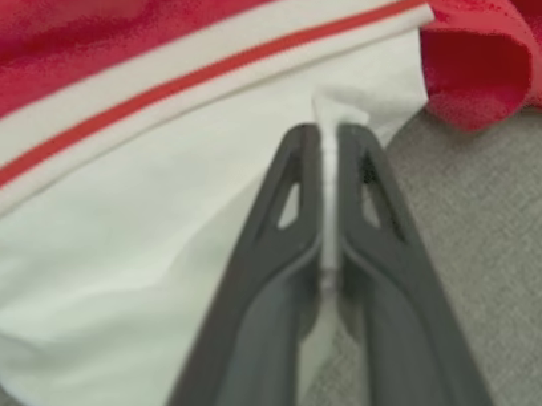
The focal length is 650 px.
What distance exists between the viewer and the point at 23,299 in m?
0.133

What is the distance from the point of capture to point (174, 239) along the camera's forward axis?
0.145 metres

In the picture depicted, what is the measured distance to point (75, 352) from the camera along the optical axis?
134mm

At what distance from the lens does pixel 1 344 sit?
0.134 metres

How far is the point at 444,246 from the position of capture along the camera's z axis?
185mm

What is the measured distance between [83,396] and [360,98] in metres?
0.088

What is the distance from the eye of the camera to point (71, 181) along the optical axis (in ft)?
0.444

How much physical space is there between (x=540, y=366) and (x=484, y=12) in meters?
0.097

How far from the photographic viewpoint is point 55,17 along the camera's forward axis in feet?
0.425

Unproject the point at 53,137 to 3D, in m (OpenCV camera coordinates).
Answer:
(-0.044, -0.014, 0.134)

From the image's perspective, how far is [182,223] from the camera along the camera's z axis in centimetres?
14.6

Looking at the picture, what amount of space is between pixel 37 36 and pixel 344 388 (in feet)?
0.348

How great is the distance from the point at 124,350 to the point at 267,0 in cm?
8.3

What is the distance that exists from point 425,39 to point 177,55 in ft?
0.226

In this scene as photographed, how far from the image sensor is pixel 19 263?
0.132 m

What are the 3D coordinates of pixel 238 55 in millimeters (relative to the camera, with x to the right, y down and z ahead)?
(-8, -34, 148)

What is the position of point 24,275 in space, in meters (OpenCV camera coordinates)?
(-0.048, 0.014, 0.133)
